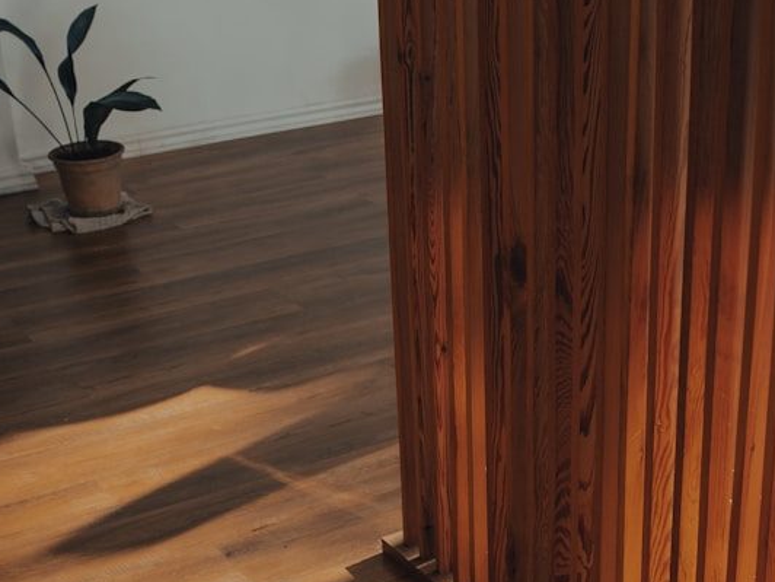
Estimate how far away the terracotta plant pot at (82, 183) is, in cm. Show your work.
Edge pixels: (86, 141), (86, 218)
Physical size ≈ 25.0 cm
Apparent size = 218 - 141 = 77 px
Focal length ≈ 1540 px
Distance = focal length · physical size / apparent size = 1540 · 25.0 / 77 = 500.0 cm
